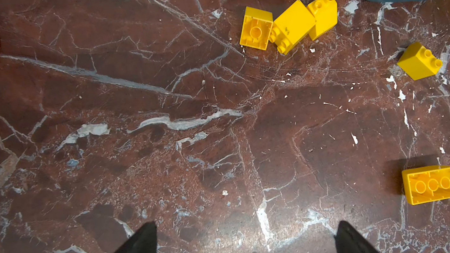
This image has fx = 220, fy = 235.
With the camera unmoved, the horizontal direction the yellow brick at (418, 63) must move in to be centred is left.
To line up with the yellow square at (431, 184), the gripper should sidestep right.
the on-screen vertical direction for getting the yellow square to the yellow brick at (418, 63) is up
